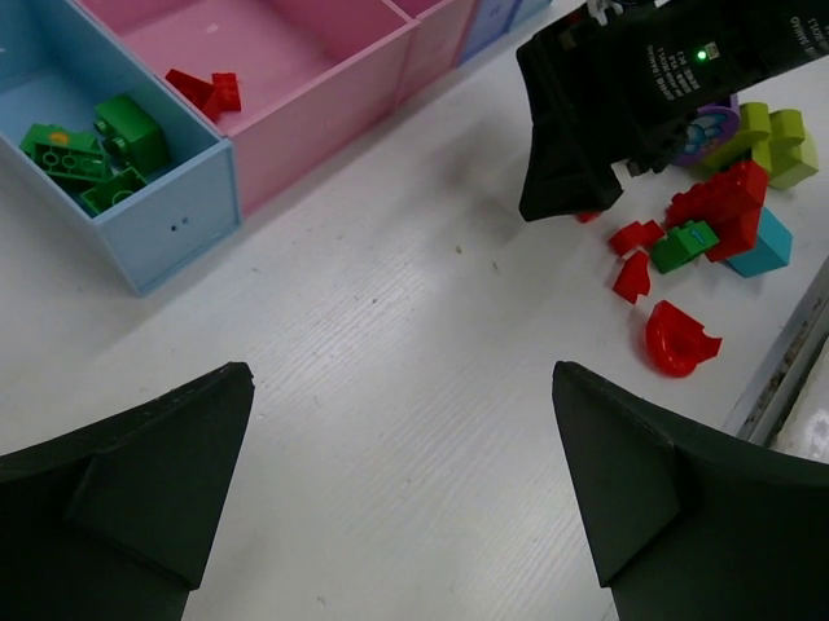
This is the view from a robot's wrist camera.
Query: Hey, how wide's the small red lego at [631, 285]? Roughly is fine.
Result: Probably around 2 cm.
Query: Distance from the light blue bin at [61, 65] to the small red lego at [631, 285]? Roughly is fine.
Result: About 40 cm, straight-line.
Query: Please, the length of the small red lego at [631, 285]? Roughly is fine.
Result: Somewhere around 3 cm.
